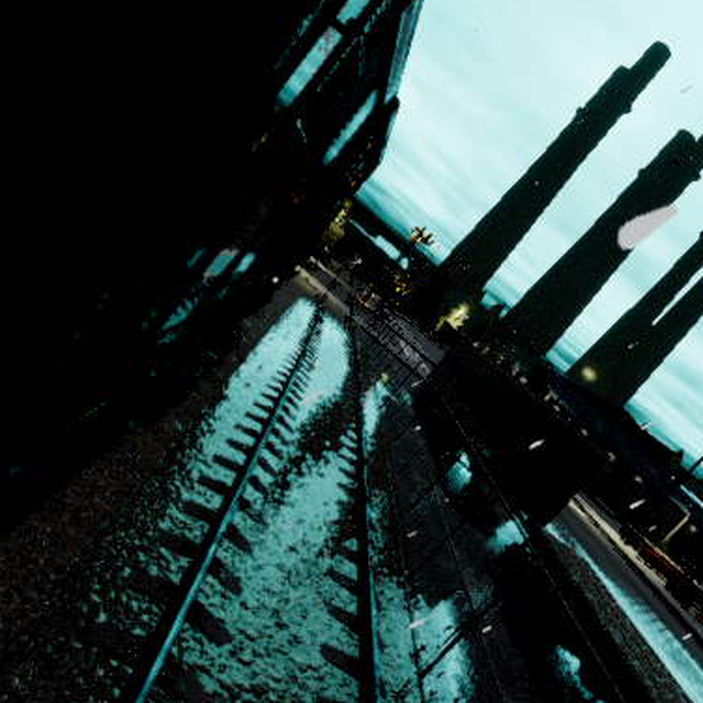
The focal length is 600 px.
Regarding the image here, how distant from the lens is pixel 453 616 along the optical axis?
9.71m

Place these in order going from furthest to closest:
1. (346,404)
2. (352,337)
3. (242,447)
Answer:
(352,337) → (346,404) → (242,447)

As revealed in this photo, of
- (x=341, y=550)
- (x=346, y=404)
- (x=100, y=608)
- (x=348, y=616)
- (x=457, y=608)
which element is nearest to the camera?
(x=100, y=608)

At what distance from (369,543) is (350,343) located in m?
18.8

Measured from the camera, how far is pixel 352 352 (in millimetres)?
25011

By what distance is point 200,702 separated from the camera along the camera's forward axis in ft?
14.3

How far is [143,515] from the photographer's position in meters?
5.98

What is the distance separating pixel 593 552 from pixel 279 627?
2710 centimetres

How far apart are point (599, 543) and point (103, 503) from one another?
34.0 metres

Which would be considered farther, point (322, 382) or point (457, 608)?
point (322, 382)

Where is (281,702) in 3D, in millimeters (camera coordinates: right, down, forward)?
(-602, 3017, 4949)

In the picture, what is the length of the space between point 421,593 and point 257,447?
355 centimetres

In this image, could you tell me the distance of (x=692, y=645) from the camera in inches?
1022

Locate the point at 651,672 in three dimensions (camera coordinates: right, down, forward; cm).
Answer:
(511, 548, 971)

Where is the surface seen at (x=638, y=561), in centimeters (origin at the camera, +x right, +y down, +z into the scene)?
(1892, 1397, 3813)

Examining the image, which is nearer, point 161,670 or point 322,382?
point 161,670

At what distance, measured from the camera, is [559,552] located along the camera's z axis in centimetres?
1314

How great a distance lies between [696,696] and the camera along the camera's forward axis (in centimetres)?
1769

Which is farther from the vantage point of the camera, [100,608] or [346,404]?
[346,404]

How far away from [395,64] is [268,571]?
5.25m

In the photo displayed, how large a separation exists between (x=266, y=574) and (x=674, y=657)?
20.7 metres

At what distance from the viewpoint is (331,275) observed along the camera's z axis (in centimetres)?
6066

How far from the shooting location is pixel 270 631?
5671 millimetres
